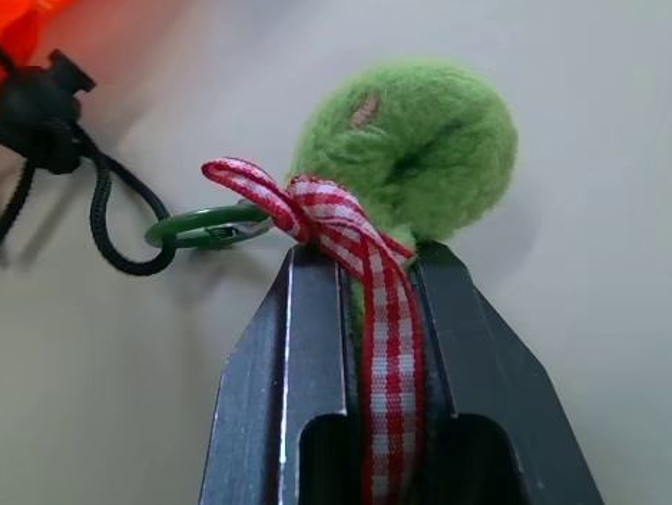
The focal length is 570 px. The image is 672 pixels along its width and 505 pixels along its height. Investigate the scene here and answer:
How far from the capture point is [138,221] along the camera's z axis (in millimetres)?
109

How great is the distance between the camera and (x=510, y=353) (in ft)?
0.22

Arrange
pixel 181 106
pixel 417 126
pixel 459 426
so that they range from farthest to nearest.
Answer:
1. pixel 181 106
2. pixel 417 126
3. pixel 459 426

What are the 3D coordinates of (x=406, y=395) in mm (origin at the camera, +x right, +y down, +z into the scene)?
(8, 16, 63)

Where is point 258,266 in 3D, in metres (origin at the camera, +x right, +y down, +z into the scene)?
(-0.015, 0.002, 0.107)

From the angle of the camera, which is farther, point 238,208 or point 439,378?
point 238,208

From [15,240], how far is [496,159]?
3.54 inches

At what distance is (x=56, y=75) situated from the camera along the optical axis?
112 millimetres

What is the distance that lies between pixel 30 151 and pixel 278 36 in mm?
64

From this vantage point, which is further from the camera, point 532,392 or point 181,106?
point 181,106

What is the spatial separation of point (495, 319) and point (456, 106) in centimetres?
3.4

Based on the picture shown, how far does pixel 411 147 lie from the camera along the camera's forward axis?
8.7 centimetres

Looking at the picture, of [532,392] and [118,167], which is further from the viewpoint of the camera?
[118,167]

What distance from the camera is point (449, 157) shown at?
8.8cm

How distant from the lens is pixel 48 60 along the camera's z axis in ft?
0.41

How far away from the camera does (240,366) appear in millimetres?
65

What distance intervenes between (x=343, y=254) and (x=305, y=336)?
0.01m

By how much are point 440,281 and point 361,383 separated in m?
0.02

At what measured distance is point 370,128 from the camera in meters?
0.09

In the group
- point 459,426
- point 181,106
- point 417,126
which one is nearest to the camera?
point 459,426

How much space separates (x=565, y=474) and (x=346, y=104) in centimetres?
5.9

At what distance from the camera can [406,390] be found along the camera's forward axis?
0.06 metres

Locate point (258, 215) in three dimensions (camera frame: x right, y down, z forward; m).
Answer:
(-0.013, -0.006, 0.092)
